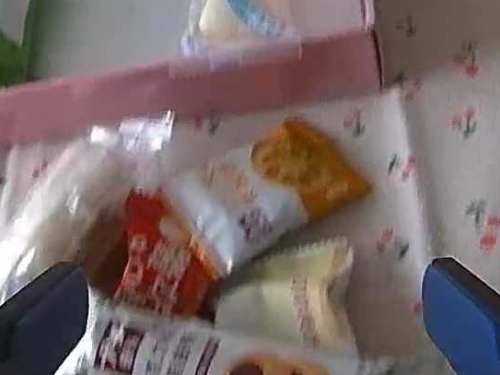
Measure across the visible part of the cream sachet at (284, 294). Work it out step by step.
Physical size ≈ 4.7 cm
Endpoints: (218, 294), (344, 294)
Apparent size = 344 - 218 = 126 px
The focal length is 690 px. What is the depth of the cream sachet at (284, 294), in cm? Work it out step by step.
Depth = focal length × physical size / apparent size = 690 × 4.7 / 126 = 25.7 cm
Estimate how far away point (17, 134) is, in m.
0.32
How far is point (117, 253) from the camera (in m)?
0.26
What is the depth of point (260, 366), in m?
0.20
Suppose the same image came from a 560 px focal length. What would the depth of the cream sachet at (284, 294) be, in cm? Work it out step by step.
Depth = focal length × physical size / apparent size = 560 × 4.7 / 126 = 20.9 cm
